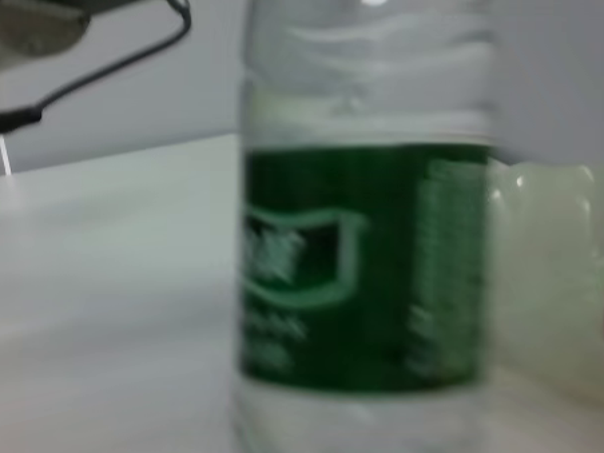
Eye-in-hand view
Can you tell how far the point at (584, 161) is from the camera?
Approx. 60.1 cm
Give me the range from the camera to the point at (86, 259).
Approx. 55.3 cm
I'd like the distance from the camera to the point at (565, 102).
Approx. 60.7 cm
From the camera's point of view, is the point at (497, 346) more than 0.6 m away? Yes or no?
No
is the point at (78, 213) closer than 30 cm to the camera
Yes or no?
No
